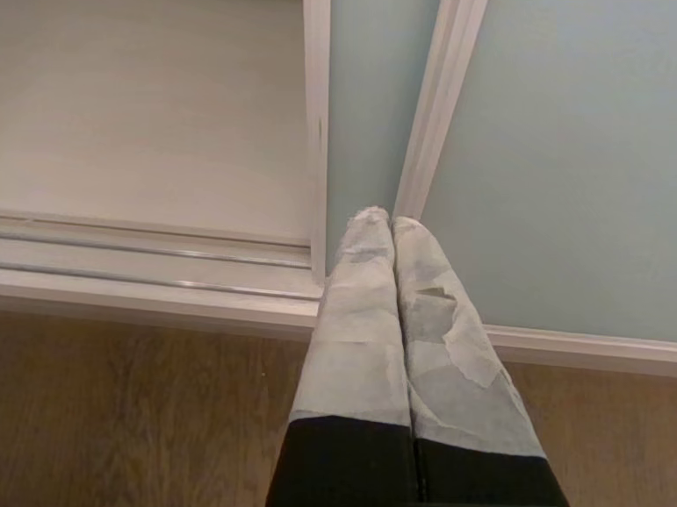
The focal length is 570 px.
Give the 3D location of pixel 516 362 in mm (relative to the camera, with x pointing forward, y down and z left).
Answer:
(704, 136, -222)

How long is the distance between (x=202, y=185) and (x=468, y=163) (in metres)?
0.422

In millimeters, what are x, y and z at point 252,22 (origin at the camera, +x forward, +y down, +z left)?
(851, -345, 128)

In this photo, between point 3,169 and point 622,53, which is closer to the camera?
point 622,53

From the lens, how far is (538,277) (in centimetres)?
52.9

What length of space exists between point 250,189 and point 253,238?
0.070m

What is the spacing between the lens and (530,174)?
39.4cm

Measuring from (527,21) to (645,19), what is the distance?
0.193ft

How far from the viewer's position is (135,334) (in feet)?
2.315

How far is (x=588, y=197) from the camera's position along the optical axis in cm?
41.4

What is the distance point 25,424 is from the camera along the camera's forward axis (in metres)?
0.652

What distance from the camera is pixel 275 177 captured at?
72.9 centimetres

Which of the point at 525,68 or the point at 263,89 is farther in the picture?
the point at 263,89

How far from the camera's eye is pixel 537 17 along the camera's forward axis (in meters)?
0.283

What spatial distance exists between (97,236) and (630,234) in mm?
576

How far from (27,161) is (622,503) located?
2.735ft

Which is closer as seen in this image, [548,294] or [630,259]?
[630,259]

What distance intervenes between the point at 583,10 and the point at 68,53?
74.8 cm

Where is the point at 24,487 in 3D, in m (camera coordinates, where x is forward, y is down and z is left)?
(0.622, 0.261, 0.350)

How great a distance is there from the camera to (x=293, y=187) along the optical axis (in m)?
0.717

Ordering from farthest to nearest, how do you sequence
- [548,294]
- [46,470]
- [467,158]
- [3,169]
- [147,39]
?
[147,39] > [3,169] > [46,470] > [548,294] > [467,158]

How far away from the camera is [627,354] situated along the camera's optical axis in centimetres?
65.4

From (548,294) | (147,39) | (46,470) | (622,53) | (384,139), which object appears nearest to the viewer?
(622,53)
